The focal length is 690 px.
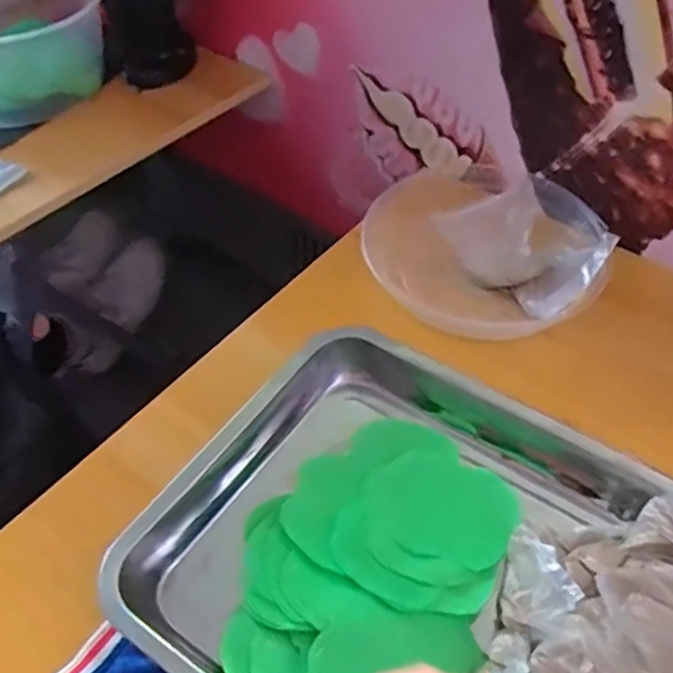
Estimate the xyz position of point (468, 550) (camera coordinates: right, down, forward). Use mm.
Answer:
(84, 136, 436)

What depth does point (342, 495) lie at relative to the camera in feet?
1.483

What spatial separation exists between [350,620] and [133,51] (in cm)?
73.8

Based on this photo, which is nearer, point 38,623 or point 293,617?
point 293,617

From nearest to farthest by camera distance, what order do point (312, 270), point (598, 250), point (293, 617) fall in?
point (293, 617) < point (598, 250) < point (312, 270)

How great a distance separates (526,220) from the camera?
58.5 cm

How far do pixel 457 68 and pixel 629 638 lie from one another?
0.535 metres

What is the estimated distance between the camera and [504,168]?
2.258 feet

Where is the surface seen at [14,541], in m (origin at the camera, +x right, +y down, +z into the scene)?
(-0.222, 0.142, 0.474)

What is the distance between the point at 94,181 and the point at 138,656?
0.465m

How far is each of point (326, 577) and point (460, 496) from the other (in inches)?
4.26

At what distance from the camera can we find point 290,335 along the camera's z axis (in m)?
0.610

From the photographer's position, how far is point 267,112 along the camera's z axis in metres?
0.930

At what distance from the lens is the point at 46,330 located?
0.946 metres

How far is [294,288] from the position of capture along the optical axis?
0.623 metres

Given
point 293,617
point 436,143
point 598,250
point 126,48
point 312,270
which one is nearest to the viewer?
point 293,617

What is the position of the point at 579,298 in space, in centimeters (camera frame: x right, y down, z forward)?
(19.5, -3.1, 55.2)

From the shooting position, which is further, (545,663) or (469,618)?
(469,618)

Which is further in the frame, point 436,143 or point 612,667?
point 436,143

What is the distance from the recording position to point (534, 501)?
45.8cm

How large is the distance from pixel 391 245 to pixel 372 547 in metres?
0.341

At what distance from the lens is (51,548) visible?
0.492 meters

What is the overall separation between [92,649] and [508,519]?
0.886 feet
